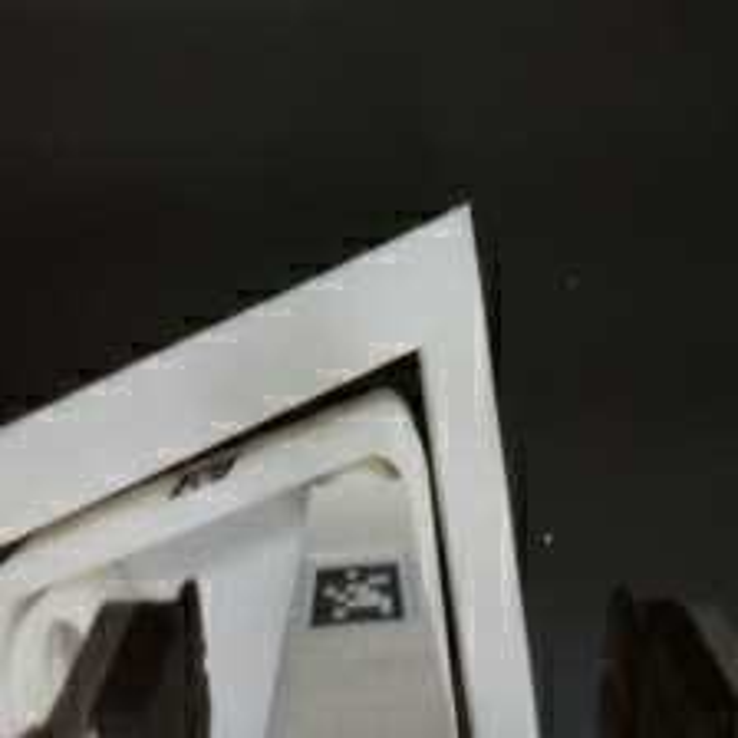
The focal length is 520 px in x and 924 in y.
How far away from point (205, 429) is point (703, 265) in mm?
181

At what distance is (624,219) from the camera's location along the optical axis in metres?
0.19

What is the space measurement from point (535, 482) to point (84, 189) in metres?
0.17

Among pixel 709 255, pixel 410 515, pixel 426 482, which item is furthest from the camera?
pixel 709 255

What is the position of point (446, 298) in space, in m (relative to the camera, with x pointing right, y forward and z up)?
(0.023, 0.167, 0.012)

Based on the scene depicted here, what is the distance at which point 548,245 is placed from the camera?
19.1cm

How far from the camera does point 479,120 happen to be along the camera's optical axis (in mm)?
187

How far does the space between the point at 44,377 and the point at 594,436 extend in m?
0.20

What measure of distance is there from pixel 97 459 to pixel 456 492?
0.12 meters

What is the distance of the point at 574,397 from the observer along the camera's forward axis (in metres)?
0.20

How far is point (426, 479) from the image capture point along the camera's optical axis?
17.3 centimetres

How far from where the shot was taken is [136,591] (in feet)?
0.64

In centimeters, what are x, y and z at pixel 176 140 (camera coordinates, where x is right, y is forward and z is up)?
(-7.0, 18.5, 4.4)

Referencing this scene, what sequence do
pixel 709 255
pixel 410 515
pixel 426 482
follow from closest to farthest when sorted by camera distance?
pixel 410 515, pixel 426 482, pixel 709 255

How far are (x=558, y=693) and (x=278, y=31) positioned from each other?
175 mm

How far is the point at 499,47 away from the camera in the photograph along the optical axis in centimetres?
18.5

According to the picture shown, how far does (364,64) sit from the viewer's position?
18.5cm

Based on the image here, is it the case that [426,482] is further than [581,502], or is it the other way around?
[581,502]

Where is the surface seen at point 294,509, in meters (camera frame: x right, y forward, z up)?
(-0.030, 0.194, -0.031)

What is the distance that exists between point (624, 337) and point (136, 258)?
0.18 metres

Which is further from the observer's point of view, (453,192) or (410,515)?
(453,192)

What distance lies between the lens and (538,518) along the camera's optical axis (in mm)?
199
